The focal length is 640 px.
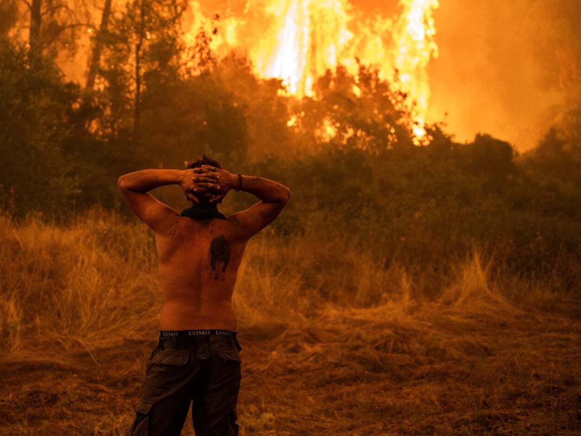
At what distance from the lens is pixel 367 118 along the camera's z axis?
76.9 feet

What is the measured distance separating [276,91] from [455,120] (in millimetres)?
20466

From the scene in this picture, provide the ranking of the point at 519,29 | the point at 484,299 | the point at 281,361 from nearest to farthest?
the point at 281,361 → the point at 484,299 → the point at 519,29

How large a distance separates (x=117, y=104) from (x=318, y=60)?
21.1 meters

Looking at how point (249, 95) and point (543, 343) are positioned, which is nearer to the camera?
point (543, 343)

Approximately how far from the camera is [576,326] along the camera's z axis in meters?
9.13

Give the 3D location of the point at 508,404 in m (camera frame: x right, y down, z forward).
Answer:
(1.97, 1.69, 5.94)

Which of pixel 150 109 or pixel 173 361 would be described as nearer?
pixel 173 361

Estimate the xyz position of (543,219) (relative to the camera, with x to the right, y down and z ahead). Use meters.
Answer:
(5.46, 0.02, 14.24)

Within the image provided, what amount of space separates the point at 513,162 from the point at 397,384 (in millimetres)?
15850

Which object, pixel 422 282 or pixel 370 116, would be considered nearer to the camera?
pixel 422 282

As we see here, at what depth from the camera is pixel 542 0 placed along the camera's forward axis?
3783 centimetres

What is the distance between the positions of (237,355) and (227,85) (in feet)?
81.1

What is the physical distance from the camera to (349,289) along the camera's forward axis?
433 inches

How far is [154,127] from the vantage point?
19.4m

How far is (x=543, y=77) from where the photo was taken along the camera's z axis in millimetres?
37294

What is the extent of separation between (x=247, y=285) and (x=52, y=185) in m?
6.42

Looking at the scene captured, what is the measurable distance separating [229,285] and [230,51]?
30802 mm

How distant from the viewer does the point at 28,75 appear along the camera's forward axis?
602 inches

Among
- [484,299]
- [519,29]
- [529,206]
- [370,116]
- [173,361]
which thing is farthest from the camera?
[519,29]

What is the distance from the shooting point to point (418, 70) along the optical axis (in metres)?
38.7

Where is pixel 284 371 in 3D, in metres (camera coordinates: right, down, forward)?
(-0.06, 1.75, 7.34)

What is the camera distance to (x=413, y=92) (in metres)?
36.5
